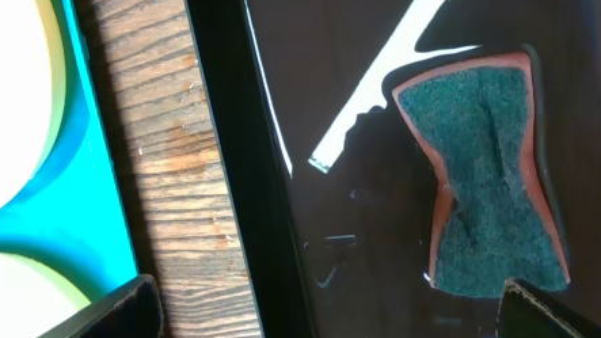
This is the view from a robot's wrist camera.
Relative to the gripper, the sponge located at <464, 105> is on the right.
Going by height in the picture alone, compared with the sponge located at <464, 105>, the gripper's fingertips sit lower.
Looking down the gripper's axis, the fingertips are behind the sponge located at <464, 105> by 8 cm.
